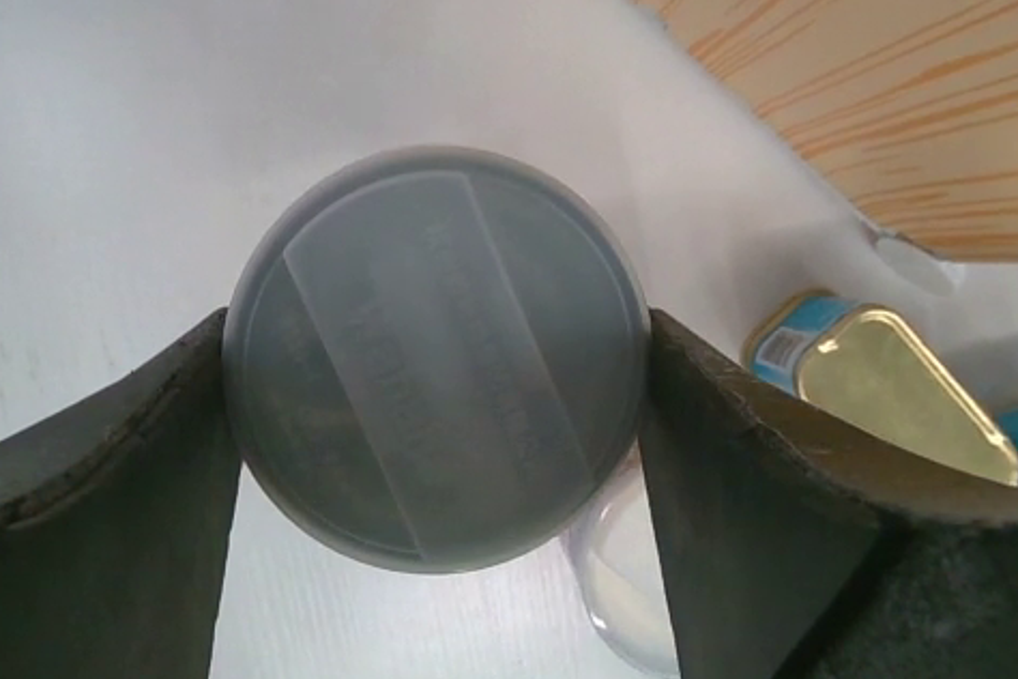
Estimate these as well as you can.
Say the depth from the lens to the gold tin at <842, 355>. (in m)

Estimated at 0.315 metres.

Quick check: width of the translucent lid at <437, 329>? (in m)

I'd say 0.063 metres.

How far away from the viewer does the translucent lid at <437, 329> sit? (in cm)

Depth: 12.5 centimetres.

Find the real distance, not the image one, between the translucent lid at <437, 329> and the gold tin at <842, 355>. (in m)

Estimated: 0.244 metres.

